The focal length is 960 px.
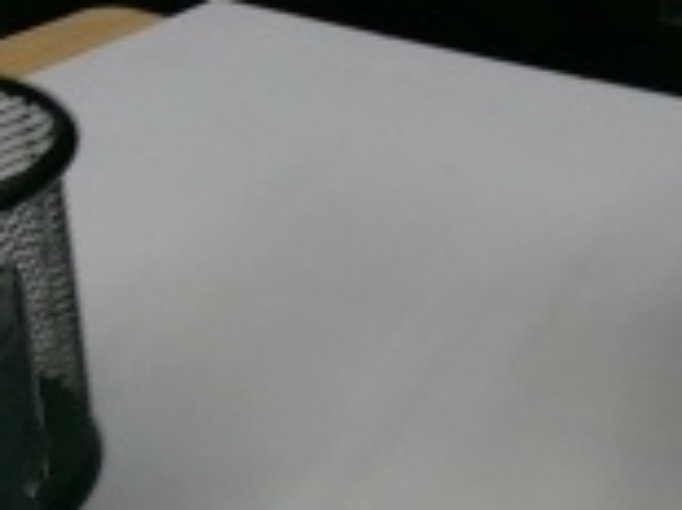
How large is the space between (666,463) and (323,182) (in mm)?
205

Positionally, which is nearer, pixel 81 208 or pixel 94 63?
pixel 81 208

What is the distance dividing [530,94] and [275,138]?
15.2cm

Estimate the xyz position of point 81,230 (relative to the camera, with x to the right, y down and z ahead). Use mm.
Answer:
(-102, -9, 383)

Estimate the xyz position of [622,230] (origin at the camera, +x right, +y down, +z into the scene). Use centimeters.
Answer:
(11.9, -1.0, 40.3)

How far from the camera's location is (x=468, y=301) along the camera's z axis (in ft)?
1.151

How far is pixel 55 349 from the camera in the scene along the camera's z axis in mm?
230

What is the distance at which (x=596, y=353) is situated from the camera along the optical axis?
1.067ft

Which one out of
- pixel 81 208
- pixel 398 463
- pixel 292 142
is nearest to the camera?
pixel 398 463

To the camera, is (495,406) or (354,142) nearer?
(495,406)

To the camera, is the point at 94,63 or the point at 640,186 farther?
the point at 94,63

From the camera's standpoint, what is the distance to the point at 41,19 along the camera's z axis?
151.8 cm

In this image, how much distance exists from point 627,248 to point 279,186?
0.149 metres

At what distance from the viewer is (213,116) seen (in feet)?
1.595

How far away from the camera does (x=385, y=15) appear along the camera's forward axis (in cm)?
134.9

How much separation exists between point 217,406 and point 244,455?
23 millimetres

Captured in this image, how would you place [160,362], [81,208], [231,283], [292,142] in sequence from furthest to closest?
[292,142]
[81,208]
[231,283]
[160,362]

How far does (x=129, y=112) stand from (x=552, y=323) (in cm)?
25.0

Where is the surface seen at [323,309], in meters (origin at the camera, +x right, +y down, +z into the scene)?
(-0.006, 0.020, 0.341)

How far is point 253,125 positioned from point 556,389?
0.758ft

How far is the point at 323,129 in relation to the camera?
0.478 metres

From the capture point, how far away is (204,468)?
267mm

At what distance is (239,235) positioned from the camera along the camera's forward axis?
38.4cm
